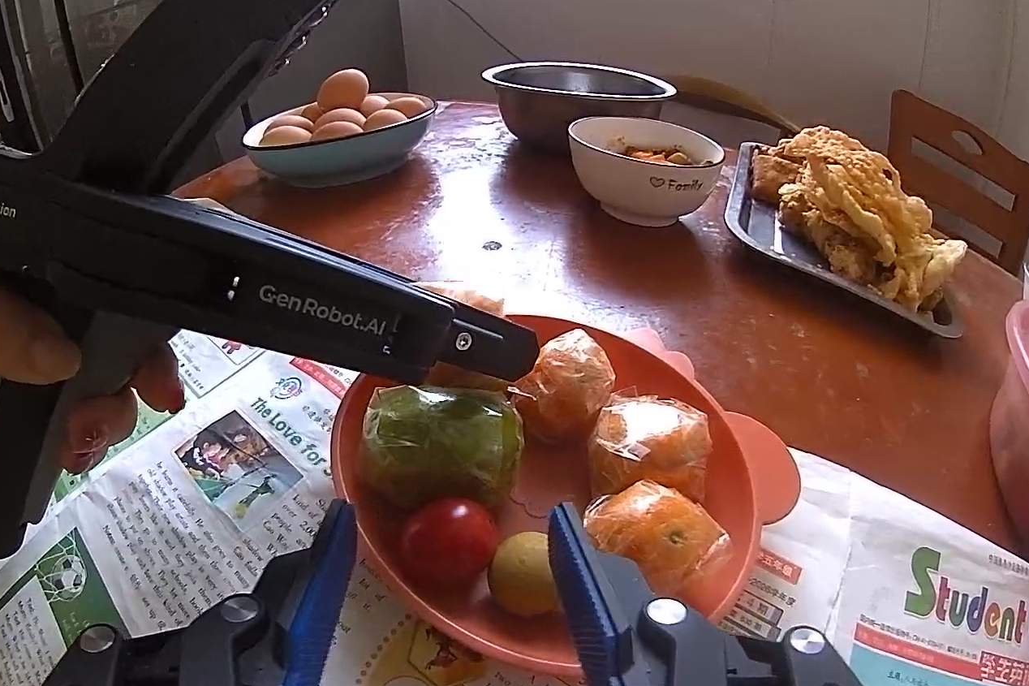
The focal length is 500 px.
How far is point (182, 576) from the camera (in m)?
0.16
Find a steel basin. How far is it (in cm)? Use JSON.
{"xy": [579, 99], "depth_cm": 34.6}
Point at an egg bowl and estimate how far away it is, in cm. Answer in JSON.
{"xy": [340, 136], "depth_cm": 37.3}
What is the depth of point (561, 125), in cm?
37.7
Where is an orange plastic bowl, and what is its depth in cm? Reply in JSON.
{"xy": [740, 472], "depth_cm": 15.1}
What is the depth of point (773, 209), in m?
0.35
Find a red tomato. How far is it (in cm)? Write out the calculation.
Position in the image: (448, 543)
Edges: (402, 527), (490, 561)
Apparent size = sqrt((490 - 402)^2 + (561 - 527)^2) = 94 px
True size ≈ 2.8 cm
Depth = focal length * true size / apparent size = 500 * 2.8 / 94 = 14.9 cm
